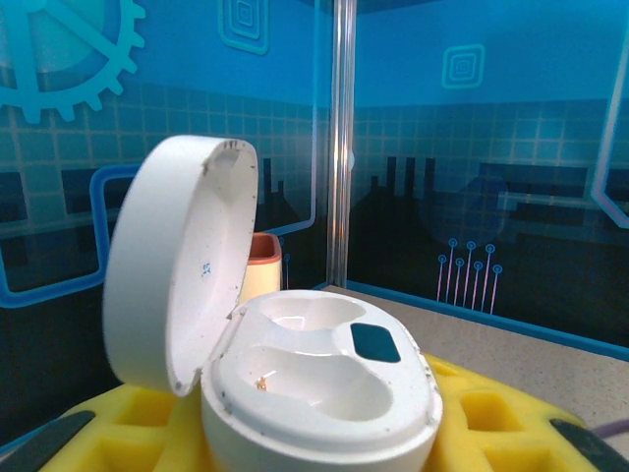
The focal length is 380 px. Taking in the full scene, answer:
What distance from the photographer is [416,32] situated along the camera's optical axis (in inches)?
29.96

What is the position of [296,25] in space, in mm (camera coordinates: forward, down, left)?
(737, -407, 35)

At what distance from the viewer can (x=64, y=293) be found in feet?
1.533

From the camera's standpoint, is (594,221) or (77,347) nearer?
(77,347)

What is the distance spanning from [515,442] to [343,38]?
2.948 ft

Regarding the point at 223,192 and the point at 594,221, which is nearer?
the point at 223,192

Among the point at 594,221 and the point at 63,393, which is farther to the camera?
the point at 594,221

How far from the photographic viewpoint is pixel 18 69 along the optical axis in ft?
1.314

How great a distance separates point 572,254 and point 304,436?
783mm

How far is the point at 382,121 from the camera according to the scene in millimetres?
837

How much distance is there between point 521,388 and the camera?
0.525 metres

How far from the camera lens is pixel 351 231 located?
0.937 metres

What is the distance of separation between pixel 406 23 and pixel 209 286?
2.760ft

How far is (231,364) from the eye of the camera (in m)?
0.061

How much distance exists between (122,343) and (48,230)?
0.488 metres

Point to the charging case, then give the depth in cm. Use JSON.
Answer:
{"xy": [324, 388], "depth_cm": 6.0}

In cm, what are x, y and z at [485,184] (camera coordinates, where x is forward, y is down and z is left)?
(74.2, -9.9, -33.2)

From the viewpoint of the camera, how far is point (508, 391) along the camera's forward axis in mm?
67
